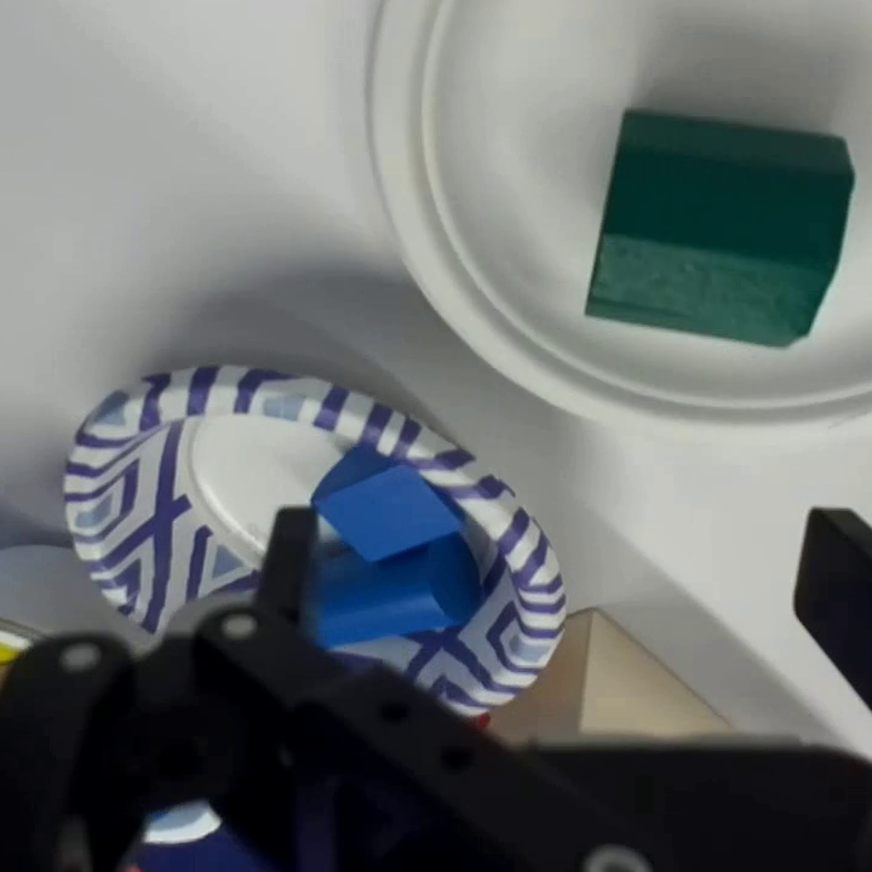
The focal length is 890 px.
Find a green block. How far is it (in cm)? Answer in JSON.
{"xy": [715, 230], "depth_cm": 16.2}
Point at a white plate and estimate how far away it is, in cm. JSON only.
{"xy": [498, 207], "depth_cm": 19.6}
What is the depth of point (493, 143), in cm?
18.8
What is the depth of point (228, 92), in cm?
20.3
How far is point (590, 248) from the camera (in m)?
0.200
